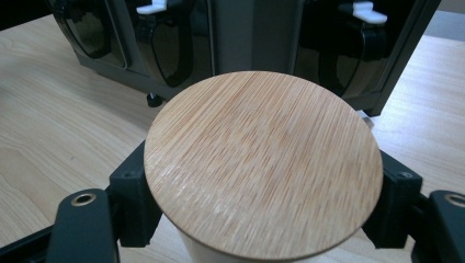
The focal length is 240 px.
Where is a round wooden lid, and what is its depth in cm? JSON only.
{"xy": [262, 156], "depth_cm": 6.3}
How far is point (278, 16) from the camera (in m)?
0.139
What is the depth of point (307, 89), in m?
0.081
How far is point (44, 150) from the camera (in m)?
0.237
